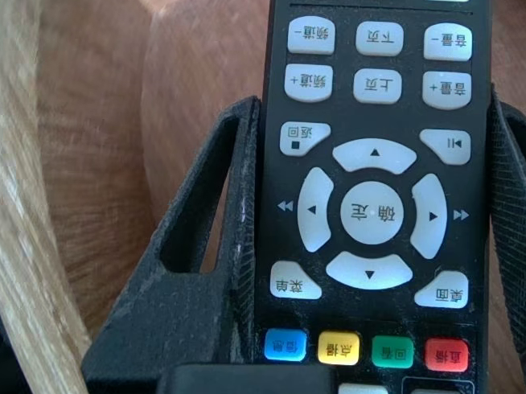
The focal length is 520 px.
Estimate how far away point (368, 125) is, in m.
0.097
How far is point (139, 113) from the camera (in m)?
0.244
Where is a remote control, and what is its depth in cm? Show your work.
Position in the image: (373, 221)
Endpoints: (260, 126), (485, 128)
Span in pixels = √((485 − 260)² + (128 − 126)²) = 225 px
Physical span ≈ 4.1 cm
Depth = focal length × physical span / span in pixels = 520 × 4.1 / 225 = 9.5 cm
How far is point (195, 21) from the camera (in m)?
0.248
